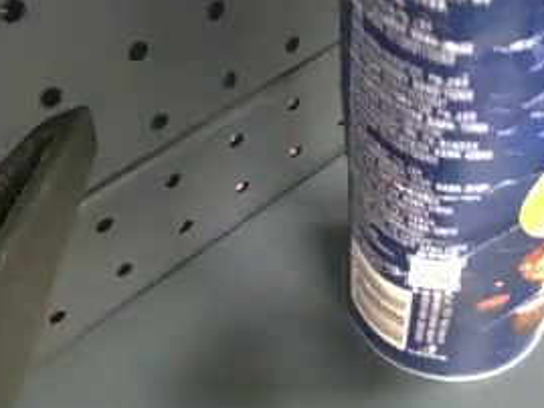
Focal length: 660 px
What's the depth to the spot at pixel x=435, y=340? A rough figure will do.
Answer: 7 in or so.
I'd like the distance from the camera to the spot at pixel x=201, y=211. A rough figure will do.
Answer: 9 in from the camera.
the depth at the spot at pixel x=203, y=215? A rough figure will do.
Answer: The depth is 9 in.
Report the depth value at the spot at pixel x=126, y=380. A rough figure will do.
Answer: 8 in from the camera.
